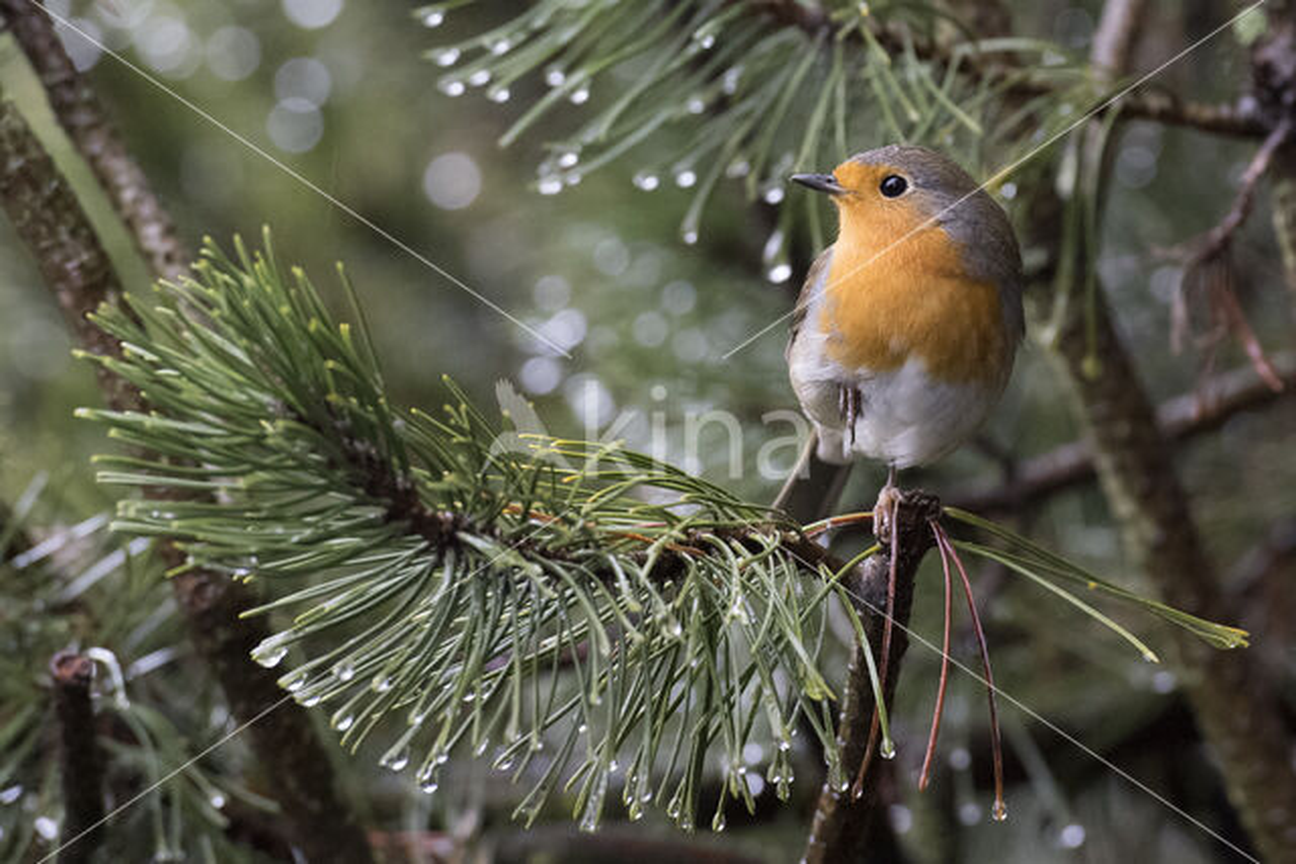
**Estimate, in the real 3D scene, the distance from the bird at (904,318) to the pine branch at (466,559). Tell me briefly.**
Approximately 6.6 inches.

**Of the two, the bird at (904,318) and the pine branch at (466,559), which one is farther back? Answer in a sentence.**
It would be the bird.

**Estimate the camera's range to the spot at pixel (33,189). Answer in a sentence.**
That's 17.1 inches.

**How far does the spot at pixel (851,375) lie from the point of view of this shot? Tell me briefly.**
19.9 inches or so.

